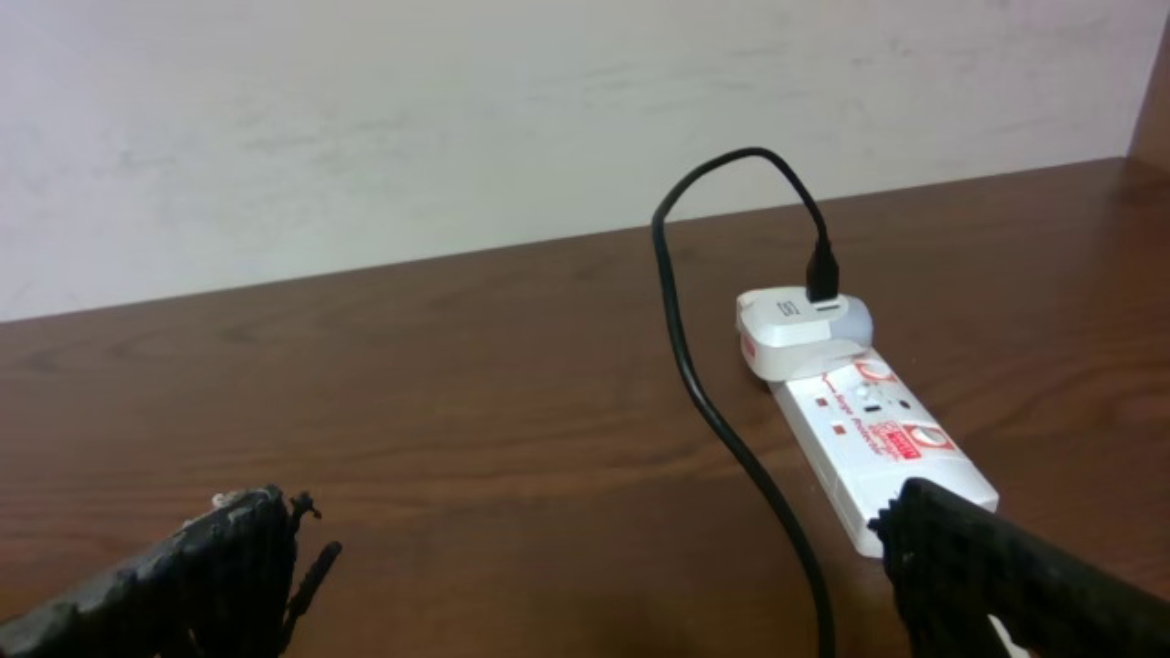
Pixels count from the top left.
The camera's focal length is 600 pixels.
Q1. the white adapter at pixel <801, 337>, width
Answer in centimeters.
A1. approximately 7.1 cm

